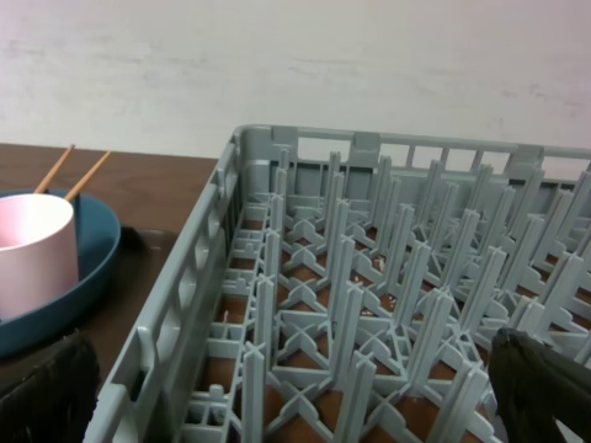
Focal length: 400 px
Prompt: Which one is more distant from the lens: point (86, 243) or point (419, 352)?
Response: point (86, 243)

Prompt: Please identify which of point (202, 101) and point (96, 207) is nearest the camera.
Response: point (96, 207)

Prompt: Find the depth of point (96, 220). [centimeters] Leave out the unit.
Response: 37.4

Prompt: How far away from the viewer does point (69, 308) sit (centimeters)? Leave out the unit.
Response: 28.3

Prompt: distance point (96, 220) and point (69, 308)
[centimeters] Leave out the unit.
Response: 11.4

Prompt: What is the depth value of point (319, 379) (centimeters)? Leave out the unit.
Response: 27.0

Prompt: Find the real distance, not the image one, between point (419, 352) and point (96, 207). [centimeters] Leave out the unit.
Response: 31.0

